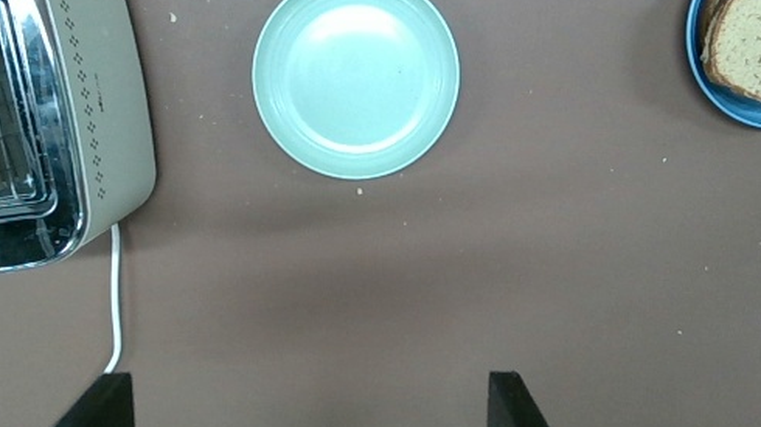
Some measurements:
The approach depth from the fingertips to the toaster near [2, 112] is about 28.2 cm.
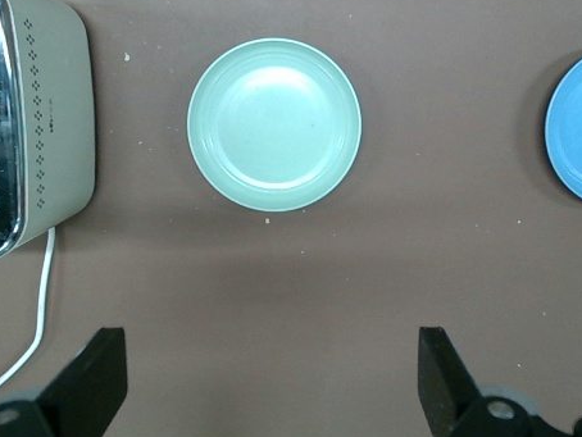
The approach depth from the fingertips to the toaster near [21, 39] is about 26.4 cm.
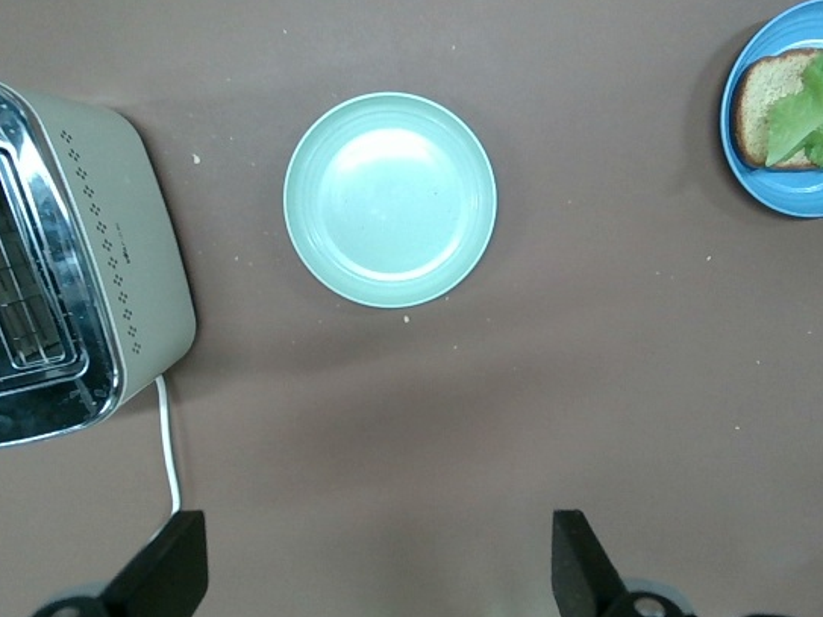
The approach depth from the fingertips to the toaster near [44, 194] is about 23.1 cm.
